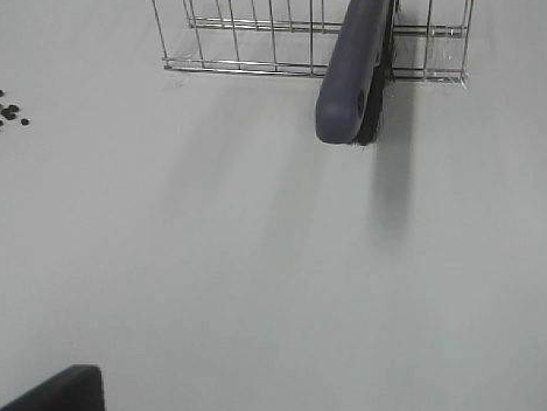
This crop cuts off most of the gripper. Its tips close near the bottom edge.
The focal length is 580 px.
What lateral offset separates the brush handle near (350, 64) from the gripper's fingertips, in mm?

16 millimeters to the right

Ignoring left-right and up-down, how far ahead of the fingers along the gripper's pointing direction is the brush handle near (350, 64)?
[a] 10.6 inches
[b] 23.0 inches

a

